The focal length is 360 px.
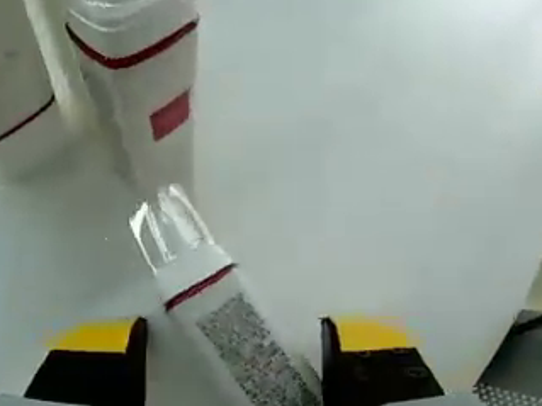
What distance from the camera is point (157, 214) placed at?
13.0 centimetres

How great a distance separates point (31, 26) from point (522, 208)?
0.853ft

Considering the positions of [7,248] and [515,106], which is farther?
[515,106]

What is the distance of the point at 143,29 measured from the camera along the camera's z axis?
0.066 m

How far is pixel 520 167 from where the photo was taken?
20.0 cm

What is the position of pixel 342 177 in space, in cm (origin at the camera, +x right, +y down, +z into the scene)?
(3.3, -1.1, 16.6)

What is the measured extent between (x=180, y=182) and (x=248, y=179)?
3.1 cm

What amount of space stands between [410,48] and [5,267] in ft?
0.864

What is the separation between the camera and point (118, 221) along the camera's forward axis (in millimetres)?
136

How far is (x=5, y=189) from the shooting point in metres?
0.128

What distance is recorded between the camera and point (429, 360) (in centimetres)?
14.1

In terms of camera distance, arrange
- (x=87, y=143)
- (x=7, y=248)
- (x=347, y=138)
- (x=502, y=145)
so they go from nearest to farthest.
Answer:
(x=7, y=248)
(x=87, y=143)
(x=347, y=138)
(x=502, y=145)

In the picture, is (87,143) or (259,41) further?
(259,41)

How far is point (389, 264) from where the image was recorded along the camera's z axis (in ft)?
0.508

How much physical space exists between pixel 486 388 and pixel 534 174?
145 millimetres

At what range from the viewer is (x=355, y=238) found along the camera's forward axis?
156 mm

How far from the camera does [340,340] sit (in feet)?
0.321

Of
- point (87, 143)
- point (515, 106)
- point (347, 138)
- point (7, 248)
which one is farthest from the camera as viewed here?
point (515, 106)

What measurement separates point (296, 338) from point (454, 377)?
8.4 cm

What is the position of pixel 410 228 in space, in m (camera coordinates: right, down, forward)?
(0.067, 0.013, 0.164)

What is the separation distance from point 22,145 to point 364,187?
150 millimetres

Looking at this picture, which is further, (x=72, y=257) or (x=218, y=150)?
(x=218, y=150)

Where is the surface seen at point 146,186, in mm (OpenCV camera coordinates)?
(-44, -6, 124)
